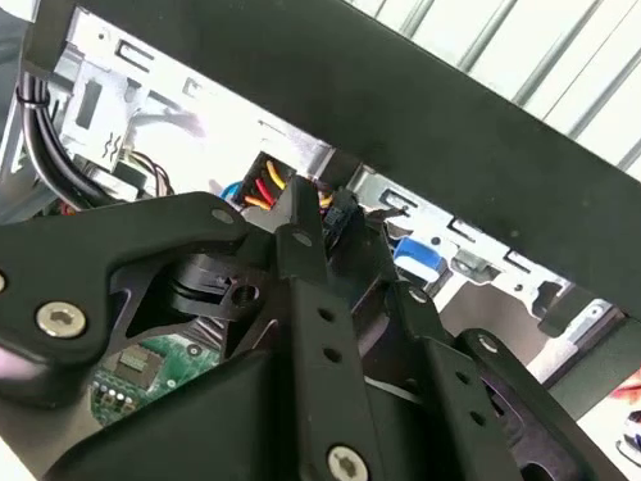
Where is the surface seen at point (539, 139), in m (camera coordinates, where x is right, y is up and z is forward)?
(0.062, 0.029, 0.148)

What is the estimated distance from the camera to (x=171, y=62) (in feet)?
0.48

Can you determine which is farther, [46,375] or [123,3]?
[123,3]

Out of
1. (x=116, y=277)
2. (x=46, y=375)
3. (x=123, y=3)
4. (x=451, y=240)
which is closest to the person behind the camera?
(x=46, y=375)

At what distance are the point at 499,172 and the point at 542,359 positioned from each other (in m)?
0.08

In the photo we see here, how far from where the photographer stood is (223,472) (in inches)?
2.40

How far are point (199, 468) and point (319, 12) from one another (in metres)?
0.12

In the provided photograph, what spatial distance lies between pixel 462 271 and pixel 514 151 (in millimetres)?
53

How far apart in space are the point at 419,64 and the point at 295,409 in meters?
0.11

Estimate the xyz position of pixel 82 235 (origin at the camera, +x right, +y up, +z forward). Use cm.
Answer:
(-4.1, 0.1, 8.4)

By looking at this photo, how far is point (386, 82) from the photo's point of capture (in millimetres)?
144

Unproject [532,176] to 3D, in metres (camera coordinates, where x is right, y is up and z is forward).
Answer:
(0.062, 0.019, 0.153)

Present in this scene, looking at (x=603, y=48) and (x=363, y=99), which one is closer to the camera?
(x=363, y=99)

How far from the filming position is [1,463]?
0.201 feet

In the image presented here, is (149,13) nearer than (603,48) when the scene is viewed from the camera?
Yes

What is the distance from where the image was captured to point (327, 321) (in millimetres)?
89

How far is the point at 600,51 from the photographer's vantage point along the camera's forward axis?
30.1cm

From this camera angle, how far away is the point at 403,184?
157mm

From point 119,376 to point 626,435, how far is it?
0.41m

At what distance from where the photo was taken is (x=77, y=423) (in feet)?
0.22

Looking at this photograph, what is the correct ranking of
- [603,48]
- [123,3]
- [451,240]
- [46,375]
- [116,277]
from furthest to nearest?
[603,48] → [451,240] → [123,3] → [116,277] → [46,375]

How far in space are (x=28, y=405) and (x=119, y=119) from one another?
0.754ft

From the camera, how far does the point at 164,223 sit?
9.9 centimetres
